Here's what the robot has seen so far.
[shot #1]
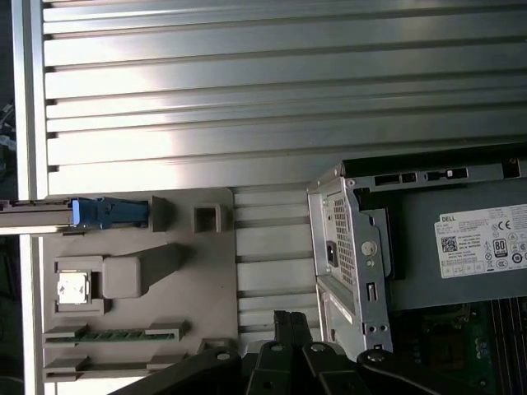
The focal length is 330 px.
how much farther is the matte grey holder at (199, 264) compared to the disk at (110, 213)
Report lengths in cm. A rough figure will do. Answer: 11 centimeters
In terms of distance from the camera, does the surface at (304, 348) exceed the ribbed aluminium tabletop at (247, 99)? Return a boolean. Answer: false
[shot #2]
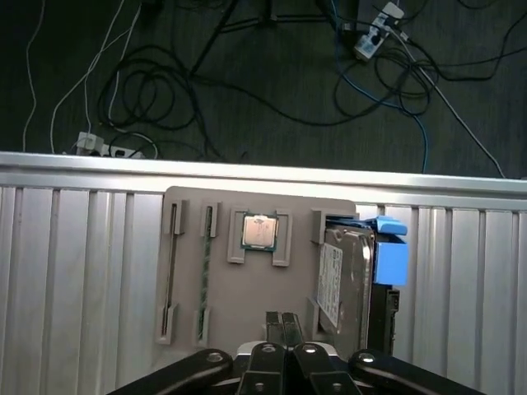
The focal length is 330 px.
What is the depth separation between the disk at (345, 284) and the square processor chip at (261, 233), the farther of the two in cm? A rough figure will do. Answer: 10 centimeters
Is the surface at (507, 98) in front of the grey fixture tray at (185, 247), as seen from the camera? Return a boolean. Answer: false
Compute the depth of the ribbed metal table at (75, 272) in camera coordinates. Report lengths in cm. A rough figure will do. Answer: 35 centimeters
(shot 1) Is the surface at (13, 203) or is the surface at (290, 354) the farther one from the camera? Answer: the surface at (13, 203)
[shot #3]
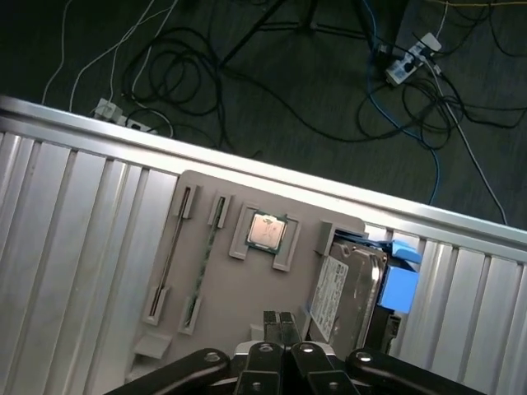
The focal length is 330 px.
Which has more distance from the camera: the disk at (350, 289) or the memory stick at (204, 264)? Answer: the memory stick
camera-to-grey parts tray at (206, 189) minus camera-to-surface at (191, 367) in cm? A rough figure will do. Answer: 24 centimeters
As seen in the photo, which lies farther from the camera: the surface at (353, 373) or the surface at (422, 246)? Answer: the surface at (422, 246)
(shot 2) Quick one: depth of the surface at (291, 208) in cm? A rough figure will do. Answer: 35 centimeters
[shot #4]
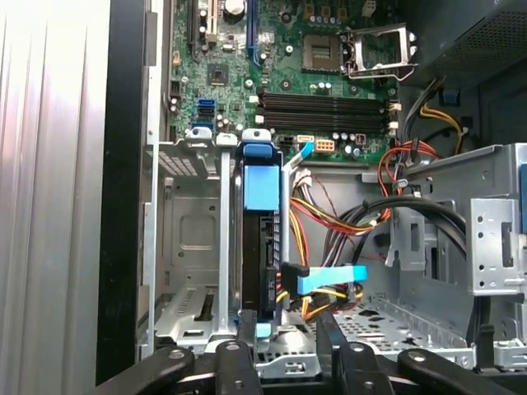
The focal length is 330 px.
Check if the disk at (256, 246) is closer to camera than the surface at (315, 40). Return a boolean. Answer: true
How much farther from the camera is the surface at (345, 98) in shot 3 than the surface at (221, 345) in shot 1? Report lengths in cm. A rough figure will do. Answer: 85 centimeters
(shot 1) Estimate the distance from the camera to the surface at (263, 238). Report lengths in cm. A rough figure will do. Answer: 37 centimeters
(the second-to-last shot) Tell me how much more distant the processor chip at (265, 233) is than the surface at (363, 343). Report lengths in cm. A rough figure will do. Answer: 13 centimeters
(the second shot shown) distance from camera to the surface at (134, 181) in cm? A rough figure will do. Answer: 36 centimeters
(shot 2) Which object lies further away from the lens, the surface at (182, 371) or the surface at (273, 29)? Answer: the surface at (273, 29)
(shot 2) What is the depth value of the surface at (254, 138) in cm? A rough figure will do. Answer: 119 centimeters
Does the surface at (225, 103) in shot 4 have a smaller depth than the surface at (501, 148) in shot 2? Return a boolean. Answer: true
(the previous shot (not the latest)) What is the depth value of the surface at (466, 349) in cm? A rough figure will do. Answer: 36 centimeters
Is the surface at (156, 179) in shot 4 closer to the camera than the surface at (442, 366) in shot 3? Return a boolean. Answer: true
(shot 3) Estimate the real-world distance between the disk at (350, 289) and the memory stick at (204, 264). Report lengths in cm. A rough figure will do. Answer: 16 centimeters
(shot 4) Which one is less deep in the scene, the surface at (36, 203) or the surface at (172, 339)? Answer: the surface at (172, 339)
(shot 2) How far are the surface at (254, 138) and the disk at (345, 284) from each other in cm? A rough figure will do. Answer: 100 centimeters
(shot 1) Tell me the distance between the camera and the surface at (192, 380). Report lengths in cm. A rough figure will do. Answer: 9 centimeters
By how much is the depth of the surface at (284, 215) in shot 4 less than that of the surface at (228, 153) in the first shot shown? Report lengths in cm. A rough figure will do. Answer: 18 centimeters
